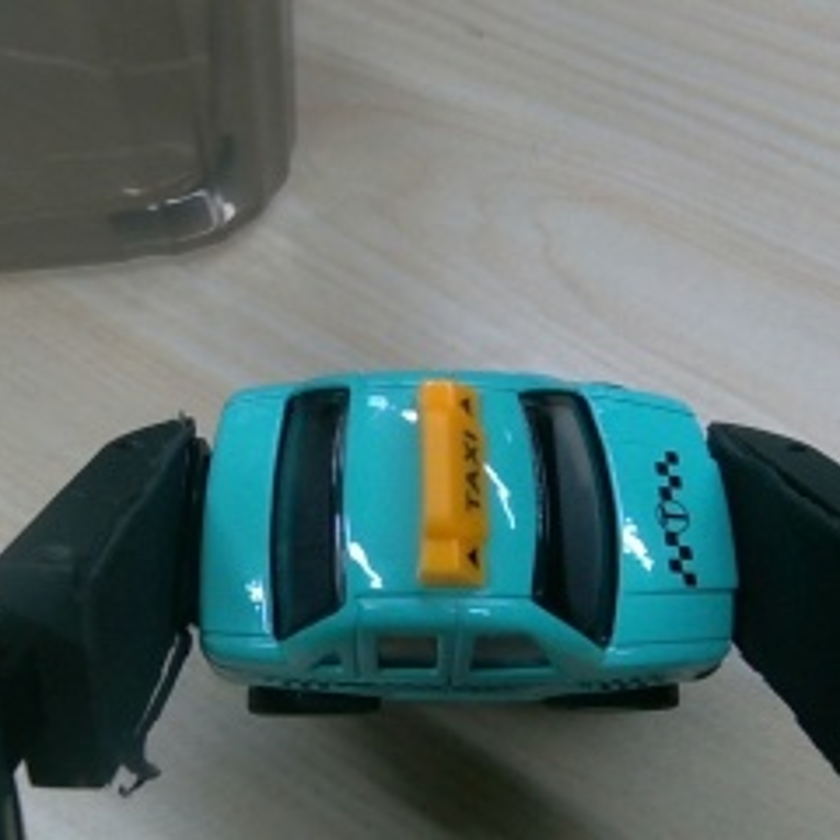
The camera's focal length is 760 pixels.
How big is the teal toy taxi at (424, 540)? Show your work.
Physical size ≈ 5.7 cm
Opposite edges: (206, 545), (731, 535)
Apparent size = √((731 − 206)² + (545 − 535)²) = 525 px
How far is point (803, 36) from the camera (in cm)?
18.5
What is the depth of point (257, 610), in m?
0.078
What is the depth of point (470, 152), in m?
0.169
